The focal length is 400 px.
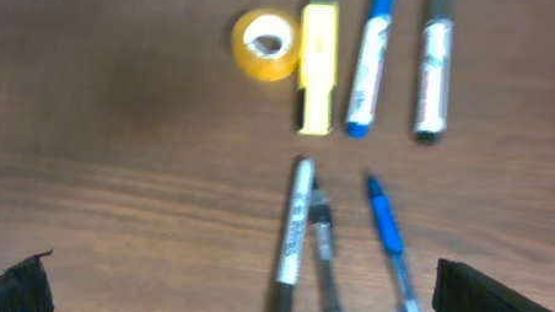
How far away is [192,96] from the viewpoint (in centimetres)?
31.2

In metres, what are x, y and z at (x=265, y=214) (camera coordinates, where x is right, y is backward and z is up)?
(-0.009, -0.290, -0.042)

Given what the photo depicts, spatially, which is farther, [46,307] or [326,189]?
[326,189]

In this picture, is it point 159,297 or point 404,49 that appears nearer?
point 159,297

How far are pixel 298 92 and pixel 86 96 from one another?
170 millimetres

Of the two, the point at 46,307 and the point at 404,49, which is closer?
the point at 46,307

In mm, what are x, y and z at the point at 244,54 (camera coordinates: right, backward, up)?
(-26, -309, 80)

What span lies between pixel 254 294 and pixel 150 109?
0.159m

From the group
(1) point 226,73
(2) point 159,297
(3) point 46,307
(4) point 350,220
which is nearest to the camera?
(3) point 46,307

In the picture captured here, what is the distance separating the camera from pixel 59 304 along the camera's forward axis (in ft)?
0.869

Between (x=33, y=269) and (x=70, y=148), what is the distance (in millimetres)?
238

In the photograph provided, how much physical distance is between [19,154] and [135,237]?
11.5 cm

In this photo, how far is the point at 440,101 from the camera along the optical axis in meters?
0.308

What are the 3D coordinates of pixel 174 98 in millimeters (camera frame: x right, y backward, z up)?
(-82, -311, 46)

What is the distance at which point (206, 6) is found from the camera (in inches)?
13.25

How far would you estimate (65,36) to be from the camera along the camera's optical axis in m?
0.322

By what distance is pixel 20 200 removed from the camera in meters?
0.282

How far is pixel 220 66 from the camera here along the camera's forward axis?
1.053ft

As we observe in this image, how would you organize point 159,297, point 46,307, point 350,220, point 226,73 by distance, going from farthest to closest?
point 226,73
point 350,220
point 159,297
point 46,307

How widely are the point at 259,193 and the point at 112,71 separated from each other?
0.516 feet

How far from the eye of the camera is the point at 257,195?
294 mm

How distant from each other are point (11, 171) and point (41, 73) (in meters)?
0.084

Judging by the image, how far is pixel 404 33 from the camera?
0.339 m
